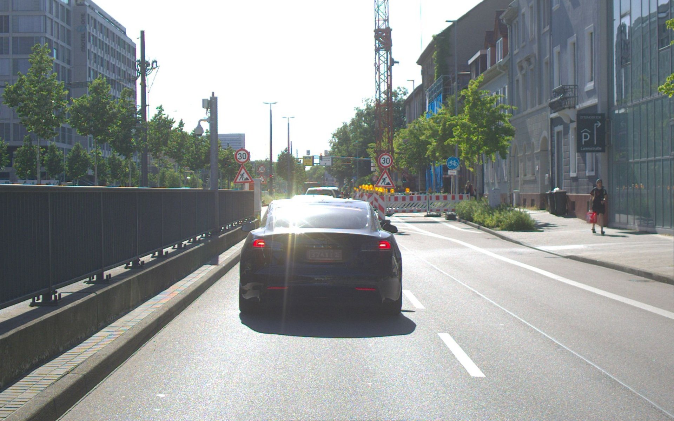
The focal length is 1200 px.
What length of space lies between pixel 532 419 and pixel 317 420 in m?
1.49

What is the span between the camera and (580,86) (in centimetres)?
5321

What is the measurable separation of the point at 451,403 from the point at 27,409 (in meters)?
3.03

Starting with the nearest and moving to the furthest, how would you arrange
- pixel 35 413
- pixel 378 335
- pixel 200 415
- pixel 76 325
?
1. pixel 35 413
2. pixel 200 415
3. pixel 76 325
4. pixel 378 335

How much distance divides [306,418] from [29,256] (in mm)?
2710

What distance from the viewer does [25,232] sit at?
9.18 meters

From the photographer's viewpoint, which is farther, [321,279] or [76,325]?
[321,279]

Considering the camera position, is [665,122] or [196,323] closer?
[196,323]

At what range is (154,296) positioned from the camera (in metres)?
14.5

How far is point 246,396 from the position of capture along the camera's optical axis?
8.95 meters

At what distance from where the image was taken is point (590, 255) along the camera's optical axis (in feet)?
98.9

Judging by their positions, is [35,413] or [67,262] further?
[67,262]

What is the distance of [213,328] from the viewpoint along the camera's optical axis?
1323 centimetres

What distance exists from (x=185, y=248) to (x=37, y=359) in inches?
443

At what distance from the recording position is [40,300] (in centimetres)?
955

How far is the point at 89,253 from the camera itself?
11.6 metres

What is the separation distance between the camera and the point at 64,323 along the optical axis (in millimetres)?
9588

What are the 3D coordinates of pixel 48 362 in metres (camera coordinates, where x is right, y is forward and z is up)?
(-2.17, 9.12, -1.18)

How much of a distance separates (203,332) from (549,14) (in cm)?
5091

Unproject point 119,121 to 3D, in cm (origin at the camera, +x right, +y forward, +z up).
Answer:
(-888, 4959, 348)

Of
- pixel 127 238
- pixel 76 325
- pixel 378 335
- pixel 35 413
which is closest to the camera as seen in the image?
pixel 35 413

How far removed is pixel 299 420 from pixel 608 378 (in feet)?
10.6

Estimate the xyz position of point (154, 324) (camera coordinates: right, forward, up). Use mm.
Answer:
(-1822, 12157, -1185)
